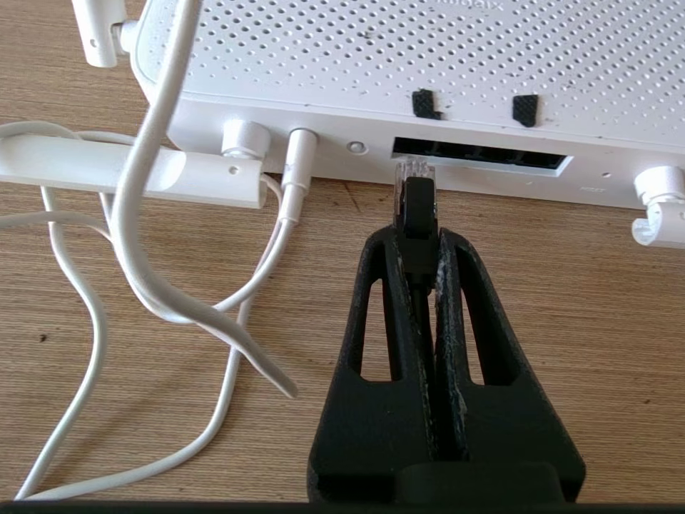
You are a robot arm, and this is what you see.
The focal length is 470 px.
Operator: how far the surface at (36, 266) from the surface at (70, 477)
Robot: A string stretched from the surface at (36, 266) to the surface at (70, 477) would measure 6.6 cm.
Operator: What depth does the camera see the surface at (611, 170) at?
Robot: As far as I can tell, the surface at (611, 170) is 14.4 cm from the camera.
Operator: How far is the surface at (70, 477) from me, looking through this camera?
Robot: The surface at (70, 477) has a depth from the camera of 12.9 cm.
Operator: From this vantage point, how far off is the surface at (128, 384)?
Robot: The surface at (128, 384) is at a depth of 13.9 cm.
